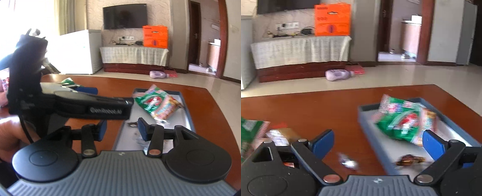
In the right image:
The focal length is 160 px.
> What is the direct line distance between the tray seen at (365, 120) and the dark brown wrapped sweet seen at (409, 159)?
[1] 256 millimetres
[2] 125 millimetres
[2]
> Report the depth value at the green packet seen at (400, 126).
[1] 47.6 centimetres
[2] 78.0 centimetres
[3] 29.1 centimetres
[3]
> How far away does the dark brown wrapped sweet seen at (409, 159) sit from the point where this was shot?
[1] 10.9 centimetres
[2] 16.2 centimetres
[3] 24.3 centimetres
[3]
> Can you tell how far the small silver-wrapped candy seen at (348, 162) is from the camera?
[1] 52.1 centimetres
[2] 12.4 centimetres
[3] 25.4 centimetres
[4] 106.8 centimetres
[3]
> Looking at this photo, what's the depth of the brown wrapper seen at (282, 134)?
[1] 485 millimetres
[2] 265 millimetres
[2]
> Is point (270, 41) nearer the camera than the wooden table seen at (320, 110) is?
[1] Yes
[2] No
[2]
